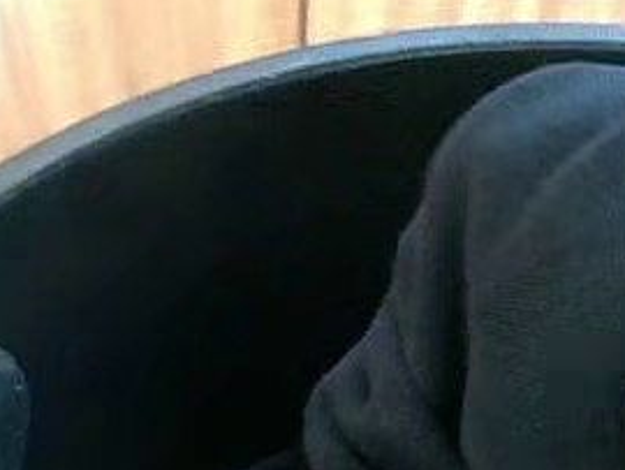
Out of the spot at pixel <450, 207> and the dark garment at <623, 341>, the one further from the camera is the spot at pixel <450, 207>.
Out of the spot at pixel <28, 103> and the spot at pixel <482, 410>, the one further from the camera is the spot at pixel <28, 103>.
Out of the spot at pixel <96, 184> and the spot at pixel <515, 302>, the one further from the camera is the spot at pixel <96, 184>.
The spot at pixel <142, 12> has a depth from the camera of 1076 mm.
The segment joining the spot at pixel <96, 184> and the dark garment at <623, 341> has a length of 117 mm.
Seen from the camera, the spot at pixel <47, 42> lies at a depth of 1074 mm.
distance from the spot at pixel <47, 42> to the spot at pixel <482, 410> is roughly 1041 mm
